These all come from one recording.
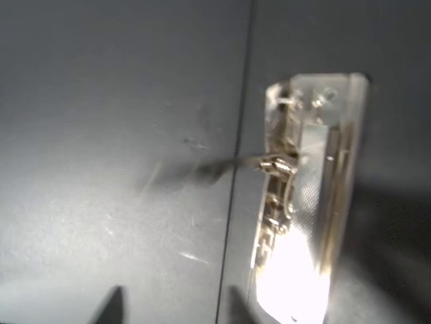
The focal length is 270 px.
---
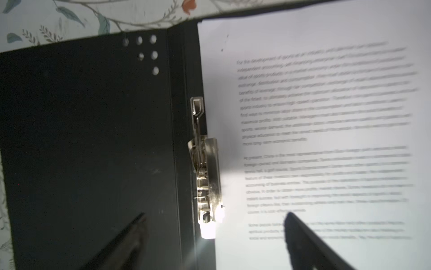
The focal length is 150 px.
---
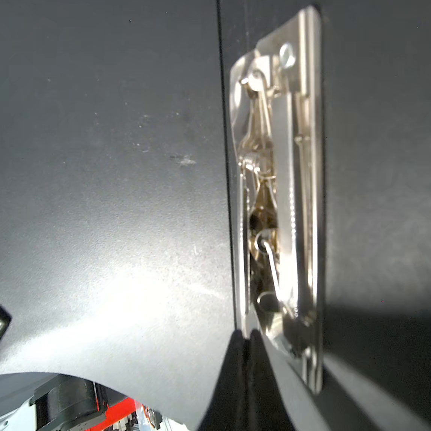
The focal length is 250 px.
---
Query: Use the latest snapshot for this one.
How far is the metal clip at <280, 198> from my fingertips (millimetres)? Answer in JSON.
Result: {"result_mm": 54}
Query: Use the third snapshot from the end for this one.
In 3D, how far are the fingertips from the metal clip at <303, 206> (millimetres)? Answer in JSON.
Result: {"result_mm": 61}
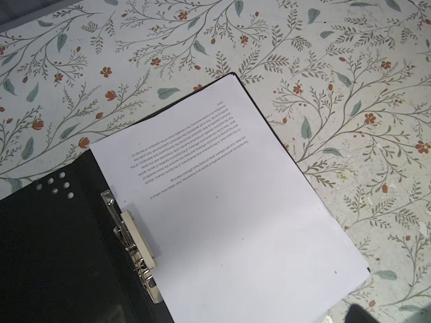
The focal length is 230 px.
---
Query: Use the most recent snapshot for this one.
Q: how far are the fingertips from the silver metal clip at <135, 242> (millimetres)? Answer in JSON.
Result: {"result_mm": 187}
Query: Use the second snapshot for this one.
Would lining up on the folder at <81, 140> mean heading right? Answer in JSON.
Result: {"result": false}
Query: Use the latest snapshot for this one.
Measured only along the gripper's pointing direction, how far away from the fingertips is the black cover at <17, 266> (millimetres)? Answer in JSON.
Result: {"result_mm": 141}
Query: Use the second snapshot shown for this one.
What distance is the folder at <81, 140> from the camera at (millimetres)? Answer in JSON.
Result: {"result_mm": 175}
